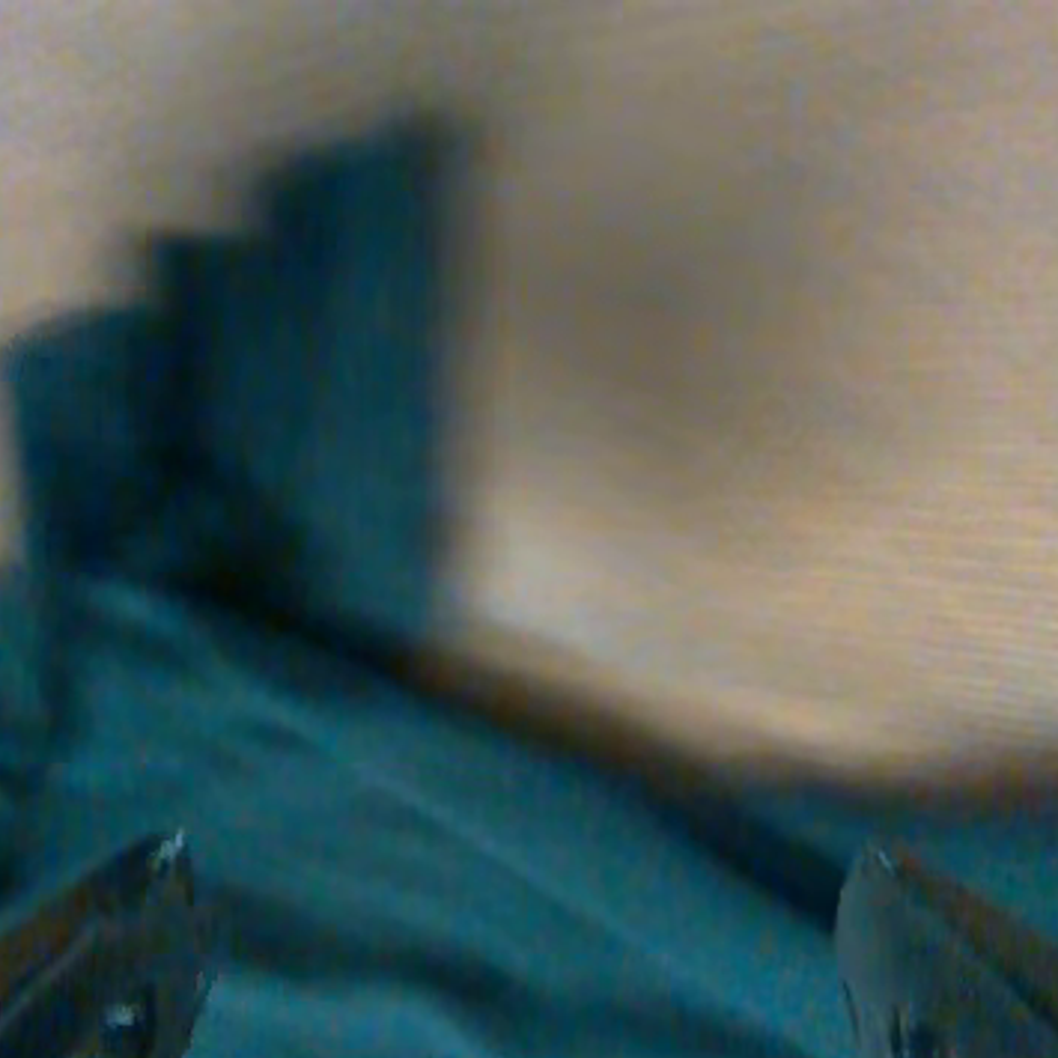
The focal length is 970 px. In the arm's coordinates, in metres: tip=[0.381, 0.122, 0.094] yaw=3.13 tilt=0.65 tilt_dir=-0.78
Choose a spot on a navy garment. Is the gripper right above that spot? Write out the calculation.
Navy garment: pixel (505, 913)
Where the gripper would land: (782, 717)
Error right in the picture ≈ -0.059 m
Error up in the picture ≈ -0.049 m
Picture right, in the arm's axes = (cos(yaw), sin(yaw)) = (cos(3.13), sin(3.13)) = (-1.000, 0.012)
Picture up, in the arm's axes = (-sin(yaw), cos(yaw)) = (-0.012, -1.000)
Move = error right × picture right + error up × picture up = -0.059 × (-1.000, 0.012) + (-0.049) × (-0.012, -1.000) = (0.060, 0.048) m
Goal = tip + move = (0.381, 0.122) + (0.060, 0.048) = (0.441, 0.170) m
Length of the move = √(0.060² + 0.048²) = 0.077 m
Lined up (within 0.02 m)? 0.077 ≥ 0.02, so no
